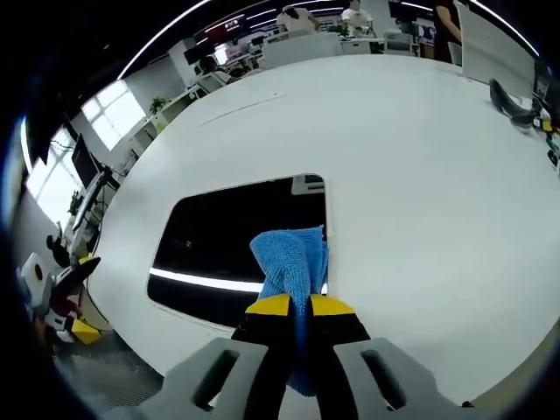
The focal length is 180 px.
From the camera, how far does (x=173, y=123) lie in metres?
0.69

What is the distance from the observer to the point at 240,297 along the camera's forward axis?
0.463 feet

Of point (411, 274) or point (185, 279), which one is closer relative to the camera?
point (411, 274)

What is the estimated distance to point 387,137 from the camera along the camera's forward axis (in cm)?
21.2

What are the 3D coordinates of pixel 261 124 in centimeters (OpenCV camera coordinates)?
(-5.5, -17.2, 32.7)

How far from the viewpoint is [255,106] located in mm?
411

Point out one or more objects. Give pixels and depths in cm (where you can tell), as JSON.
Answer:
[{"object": "mirror", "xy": [227, 245]}, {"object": "blue cleaning cloth", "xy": [290, 259], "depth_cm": 11.3}]

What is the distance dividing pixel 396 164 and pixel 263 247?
0.17m

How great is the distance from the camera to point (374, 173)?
0.599 ft

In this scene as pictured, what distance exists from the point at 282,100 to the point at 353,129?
23.9 cm

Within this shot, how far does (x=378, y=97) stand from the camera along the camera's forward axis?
0.29 m

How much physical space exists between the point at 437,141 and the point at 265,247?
0.882ft

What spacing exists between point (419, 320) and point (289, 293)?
0.10 metres

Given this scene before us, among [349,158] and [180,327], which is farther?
[349,158]

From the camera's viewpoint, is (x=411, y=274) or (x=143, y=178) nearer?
(x=411, y=274)

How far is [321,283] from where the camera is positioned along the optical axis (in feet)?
0.40

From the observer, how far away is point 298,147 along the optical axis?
0.805 feet

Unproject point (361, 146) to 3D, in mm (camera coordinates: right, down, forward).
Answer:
(93, -85, 213)
